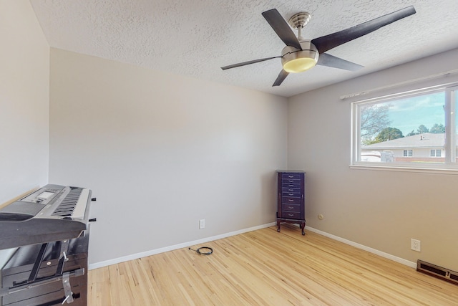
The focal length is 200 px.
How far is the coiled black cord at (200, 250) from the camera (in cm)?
274.2
